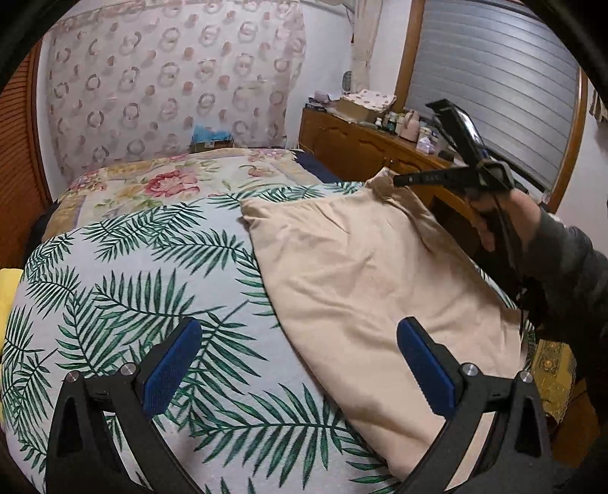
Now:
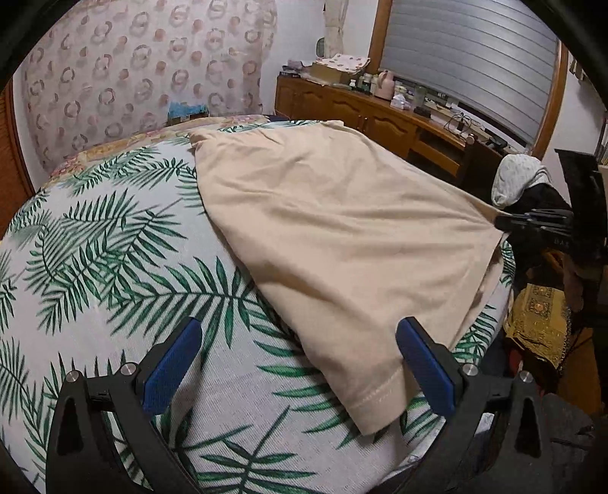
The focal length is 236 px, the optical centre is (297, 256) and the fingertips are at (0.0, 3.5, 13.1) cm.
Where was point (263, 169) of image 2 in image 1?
[333, 272]
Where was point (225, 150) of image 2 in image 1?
[289, 237]
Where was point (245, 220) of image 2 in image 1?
[330, 347]
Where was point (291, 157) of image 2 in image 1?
[359, 256]
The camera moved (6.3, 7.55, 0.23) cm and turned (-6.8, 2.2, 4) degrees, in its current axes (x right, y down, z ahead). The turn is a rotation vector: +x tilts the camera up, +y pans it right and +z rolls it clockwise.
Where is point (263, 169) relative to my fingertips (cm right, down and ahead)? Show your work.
Match in image 1: (333, 272)
Lens distortion: small
With the camera's turn undone = (333, 272) rotated by (6.8, -2.2, -4) degrees = (324, 242)
Shift in y = 242 - 169 = 73 px
Pixels from centre = 242 - 256 = -14 px
Depth = (focal length * move down - pixels from centre * move ahead) / shift = (236 * 7.55 - (-14) * 0.23) / 73 = (1781.8 - (-3.22)) / 73 = 1785.02 / 73 = 24.5 cm
Right of the camera ~ -3.8 cm
Down from the camera ~ -9.5 cm
Offset = (right, down, depth) - fingertips = (-3.8, -9.5, 24.5) - (0.0, 3.5, 13.1) = (-3.8, -13.0, 11.4) cm
Would closing now pinch that exact spot? no
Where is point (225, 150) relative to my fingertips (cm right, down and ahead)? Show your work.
Match in image 1: (289, 237)
Lens distortion: too large to triangulate
Depth by eye ~ 25.5 cm
Right of the camera ~ -8.8 cm
Down from the camera ~ -12.8 cm
Offset = (right, down, depth) - fingertips = (-8.8, -12.8, 25.5) - (0.0, 3.5, 13.1) = (-8.8, -16.3, 12.4) cm
Would closing now pinch that exact spot? no
